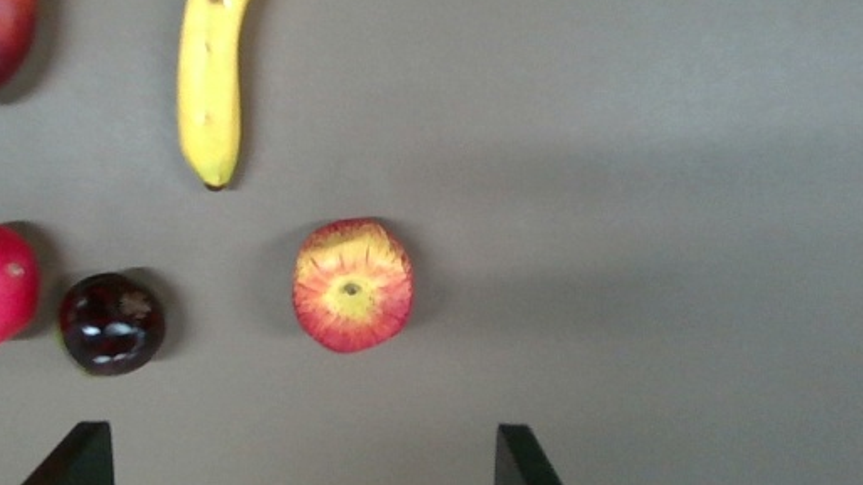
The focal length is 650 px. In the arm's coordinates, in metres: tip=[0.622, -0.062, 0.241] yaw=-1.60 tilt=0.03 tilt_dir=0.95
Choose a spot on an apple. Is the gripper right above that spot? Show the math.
Apple: pixel (351, 269)
Going straight down, the gripper lands at: (334, 307)
Gap right in the image ≈ 0.009 m
Gap up in the image ≈ 0.020 m
Image right, in the arm's axes = (cos(yaw), sin(yaw)) = (cos(-1.60), sin(-1.60)) = (-0.029, -1.000)
Image up, in the arm's axes = (-sin(yaw), cos(yaw)) = (1.000, -0.029)
Move = gap right × image right + gap up × image up = 0.009 × (-0.029, -1.000) + 0.020 × (1.000, -0.029) = (0.020, -0.010) m
Goal = tip + move = (0.622, -0.062) + (0.020, -0.010) = (0.642, -0.072) m
Length of the move = √(0.020² + (-0.010)²) = 0.022 m
Lined up (within 0.02 m)? 0.022 ≥ 0.02, so no
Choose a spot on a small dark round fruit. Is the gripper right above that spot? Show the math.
Small dark round fruit: pixel (113, 324)
Going straight down, the gripper lands at: (334, 307)
Gap right in the image ≈ -0.125 m
Gap up in the image ≈ -0.012 m
Image right, in the arm's axes = (cos(yaw), sin(yaw)) = (cos(-1.60), sin(-1.60)) = (-0.029, -1.000)
Image up, in the arm's axes = (-sin(yaw), cos(yaw)) = (1.000, -0.029)
Move = gap right × image right + gap up × image up = -0.125 × (-0.029, -1.000) + (-0.012) × (1.000, -0.029) = (-0.008, 0.125) m
Goal = tip + move = (0.622, -0.062) + (-0.008, 0.125) = (0.614, 0.063) m
Length of the move = √((-0.008)² + 0.125²) = 0.125 m
Lined up (within 0.02 m)? 0.125 ≥ 0.02, so no
